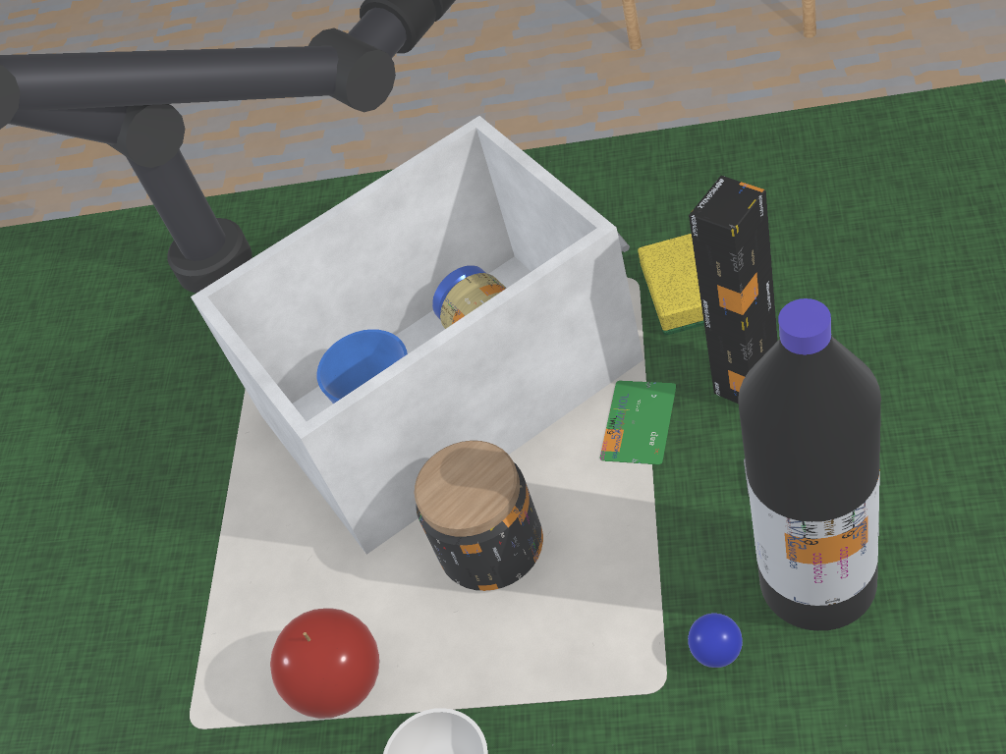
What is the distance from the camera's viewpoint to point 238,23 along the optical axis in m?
3.322

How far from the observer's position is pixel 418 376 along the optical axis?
3.313 ft

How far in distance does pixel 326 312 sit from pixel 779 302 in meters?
0.409

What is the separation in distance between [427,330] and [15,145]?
7.581ft

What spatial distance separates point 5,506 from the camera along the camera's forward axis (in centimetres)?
122.6

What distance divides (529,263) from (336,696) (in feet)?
1.550

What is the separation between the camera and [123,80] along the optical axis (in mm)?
1133

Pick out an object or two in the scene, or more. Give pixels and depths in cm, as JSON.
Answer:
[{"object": "box", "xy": [734, 280], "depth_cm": 99.0}, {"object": "bottle", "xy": [812, 471], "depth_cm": 81.4}]

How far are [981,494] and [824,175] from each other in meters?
0.383

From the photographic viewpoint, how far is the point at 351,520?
1067 mm

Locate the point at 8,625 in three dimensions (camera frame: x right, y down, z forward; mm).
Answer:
(-431, 217, 1139)

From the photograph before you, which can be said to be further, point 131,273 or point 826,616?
point 131,273

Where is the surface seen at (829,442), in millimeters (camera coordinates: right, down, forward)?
(199, 40, 796)

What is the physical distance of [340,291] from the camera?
3.856ft

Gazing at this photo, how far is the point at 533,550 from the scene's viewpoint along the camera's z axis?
1048 mm

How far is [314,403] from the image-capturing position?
121.8 centimetres

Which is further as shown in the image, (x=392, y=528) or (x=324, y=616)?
(x=392, y=528)

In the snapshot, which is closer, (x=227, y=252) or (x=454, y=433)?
(x=454, y=433)
